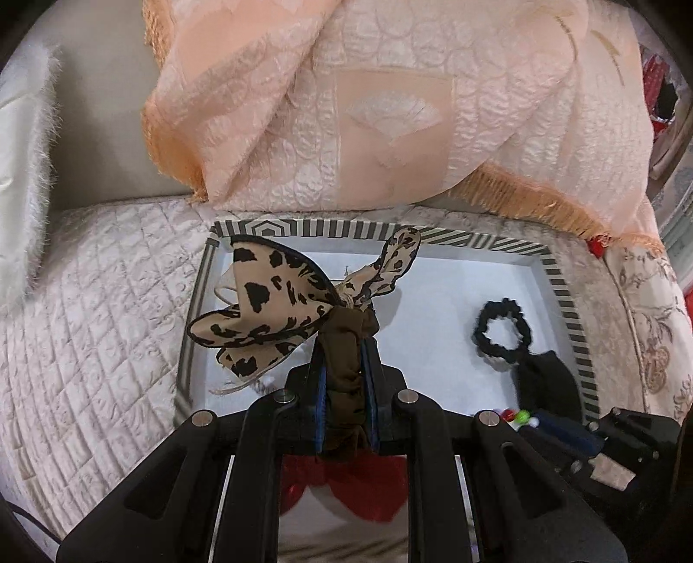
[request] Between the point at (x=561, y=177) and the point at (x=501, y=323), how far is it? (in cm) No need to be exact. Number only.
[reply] 20
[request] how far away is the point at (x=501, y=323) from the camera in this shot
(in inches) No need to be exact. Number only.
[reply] 8
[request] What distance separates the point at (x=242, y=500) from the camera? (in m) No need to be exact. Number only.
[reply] 0.04
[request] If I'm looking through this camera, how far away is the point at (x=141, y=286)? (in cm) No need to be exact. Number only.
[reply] 19
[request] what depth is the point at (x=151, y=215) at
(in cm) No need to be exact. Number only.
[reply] 25
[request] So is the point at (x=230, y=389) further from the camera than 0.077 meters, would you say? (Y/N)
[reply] Y
